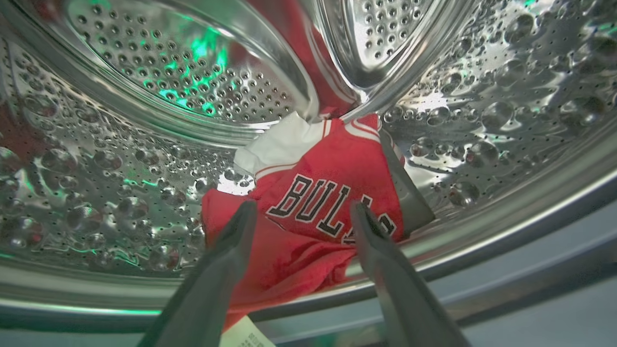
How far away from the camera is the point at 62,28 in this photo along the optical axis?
0.233m
